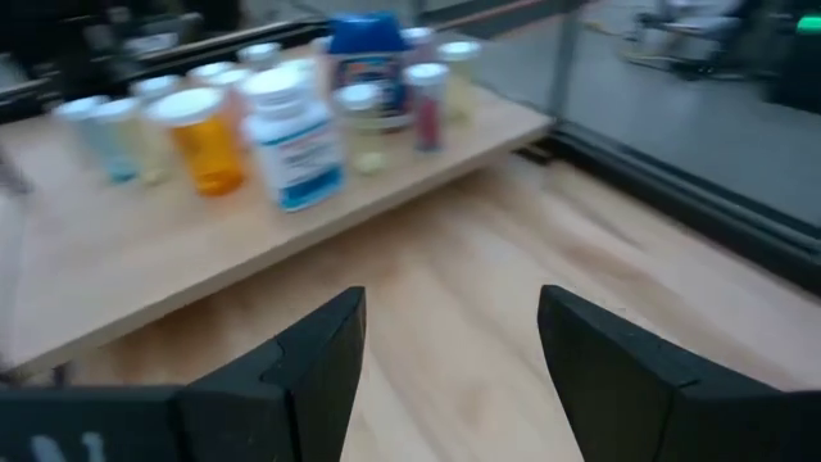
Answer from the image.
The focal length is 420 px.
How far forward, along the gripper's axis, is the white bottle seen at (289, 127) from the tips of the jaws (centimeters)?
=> ~16.3 centimeters
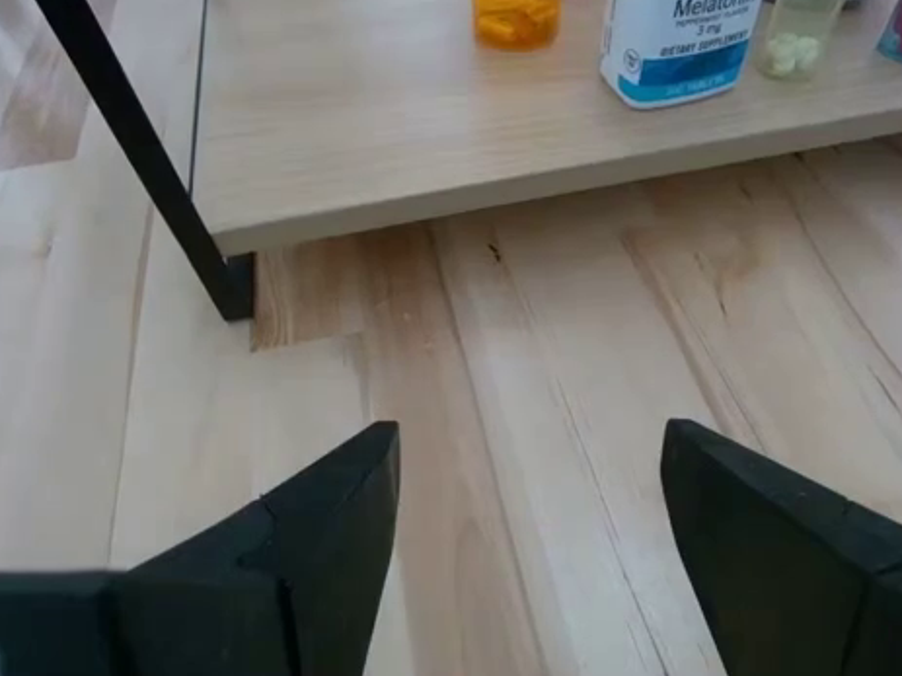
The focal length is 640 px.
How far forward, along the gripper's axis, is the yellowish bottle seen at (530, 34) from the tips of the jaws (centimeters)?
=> ~20.8 centimeters
